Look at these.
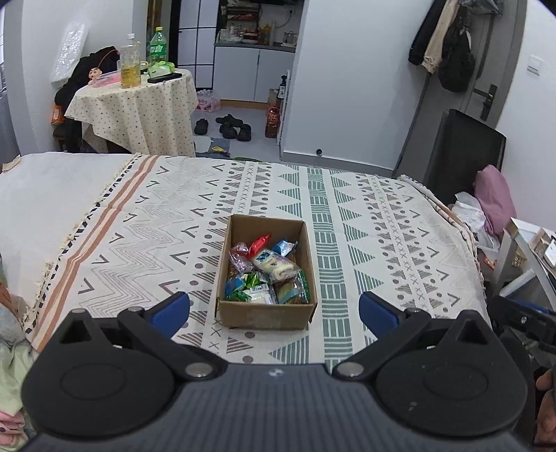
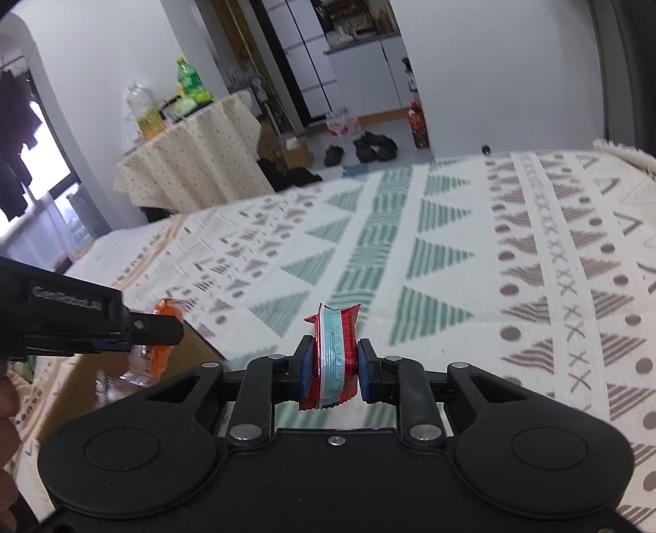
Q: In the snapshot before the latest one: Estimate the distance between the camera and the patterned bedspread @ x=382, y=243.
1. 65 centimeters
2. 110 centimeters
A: 1
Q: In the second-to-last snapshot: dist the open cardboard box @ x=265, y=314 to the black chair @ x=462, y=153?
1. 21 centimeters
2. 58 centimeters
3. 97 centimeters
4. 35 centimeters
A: 3
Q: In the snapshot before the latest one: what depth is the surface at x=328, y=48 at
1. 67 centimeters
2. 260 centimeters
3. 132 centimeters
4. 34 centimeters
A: 3
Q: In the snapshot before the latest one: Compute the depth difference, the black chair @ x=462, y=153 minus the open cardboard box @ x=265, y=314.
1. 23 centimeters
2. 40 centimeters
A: 2
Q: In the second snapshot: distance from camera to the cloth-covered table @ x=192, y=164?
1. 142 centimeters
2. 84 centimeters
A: 2
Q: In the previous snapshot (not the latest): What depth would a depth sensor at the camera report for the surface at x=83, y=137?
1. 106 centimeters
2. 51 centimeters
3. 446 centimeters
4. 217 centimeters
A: 1
